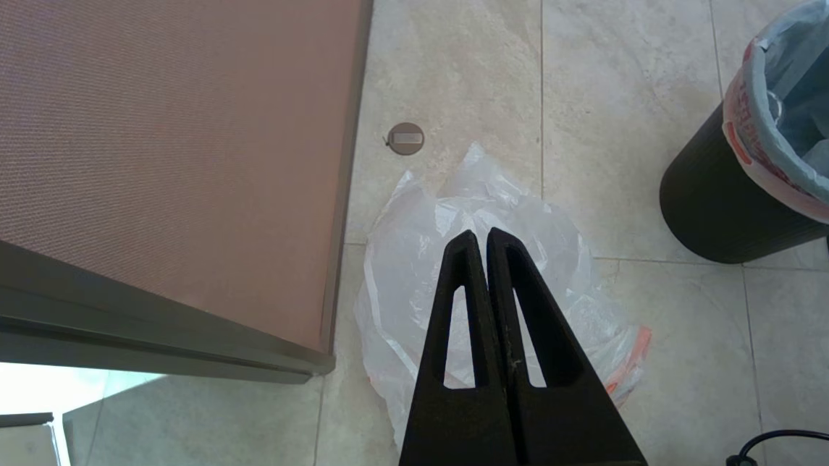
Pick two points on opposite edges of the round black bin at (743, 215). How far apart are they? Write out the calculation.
True size ~ 19.2 cm
Edge pixels: (680, 151), (779, 251)
Apparent size = sqrt((779 - 680)**2 + (251 - 151)**2) = 141 px
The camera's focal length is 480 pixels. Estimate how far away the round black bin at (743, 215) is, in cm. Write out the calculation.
Depth = focal length * true size / apparent size = 480 * 19.2 / 141 = 65.4 cm
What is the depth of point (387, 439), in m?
0.639
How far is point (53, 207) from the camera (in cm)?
18.2
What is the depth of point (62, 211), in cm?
18.6
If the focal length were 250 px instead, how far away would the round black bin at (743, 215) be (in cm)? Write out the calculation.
Depth = focal length * true size / apparent size = 250 * 19.2 / 141 = 34.0 cm
